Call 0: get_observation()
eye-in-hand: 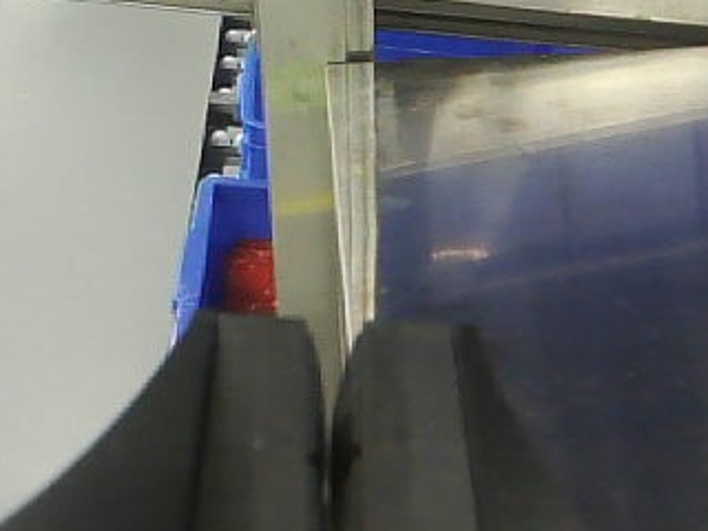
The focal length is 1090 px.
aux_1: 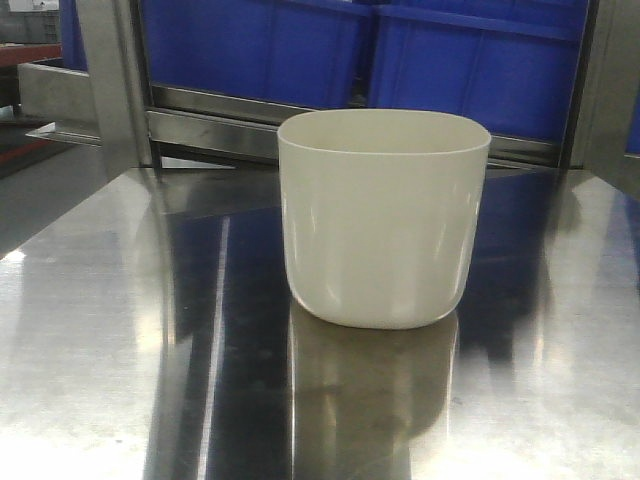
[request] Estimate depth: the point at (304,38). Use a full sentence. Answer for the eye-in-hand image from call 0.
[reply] Measured from the camera, the point at (304,38) is 49.3 centimeters away.
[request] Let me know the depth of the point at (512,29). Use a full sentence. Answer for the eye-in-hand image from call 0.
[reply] The z-distance from the camera to the point at (512,29) is 64.3 centimeters.
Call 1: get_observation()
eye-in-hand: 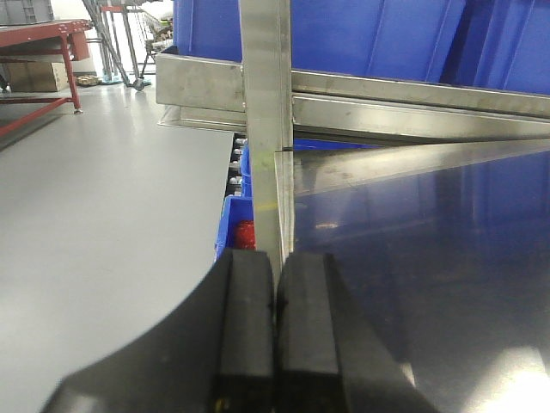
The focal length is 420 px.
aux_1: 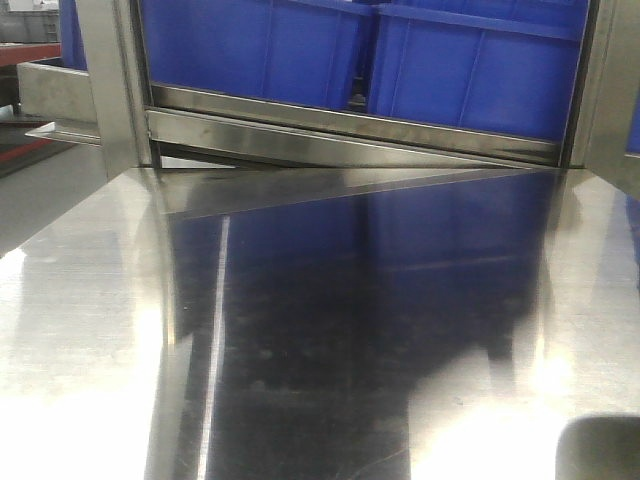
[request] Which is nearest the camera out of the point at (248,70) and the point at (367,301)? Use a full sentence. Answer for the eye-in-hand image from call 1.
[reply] From the camera's viewpoint, the closer of the point at (248,70) and the point at (367,301) is the point at (367,301).
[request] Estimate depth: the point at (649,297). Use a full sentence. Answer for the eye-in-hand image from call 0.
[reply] The distance from the camera to the point at (649,297) is 38.2 centimeters.
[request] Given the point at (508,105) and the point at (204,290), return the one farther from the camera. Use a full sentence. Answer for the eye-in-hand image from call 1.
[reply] Between the point at (508,105) and the point at (204,290), the more distant from the lens is the point at (508,105).
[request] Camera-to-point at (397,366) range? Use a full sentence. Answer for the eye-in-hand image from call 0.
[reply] Measured from the camera, the point at (397,366) is 10.4 centimeters away.
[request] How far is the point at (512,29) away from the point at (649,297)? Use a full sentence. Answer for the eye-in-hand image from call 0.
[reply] The real-world distance between the point at (512,29) and the point at (649,297) is approximately 30.1 centimeters.
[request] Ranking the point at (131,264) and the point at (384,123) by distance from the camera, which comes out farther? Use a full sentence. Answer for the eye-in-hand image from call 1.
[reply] Between the point at (131,264) and the point at (384,123), the greater distance from the camera belongs to the point at (131,264).
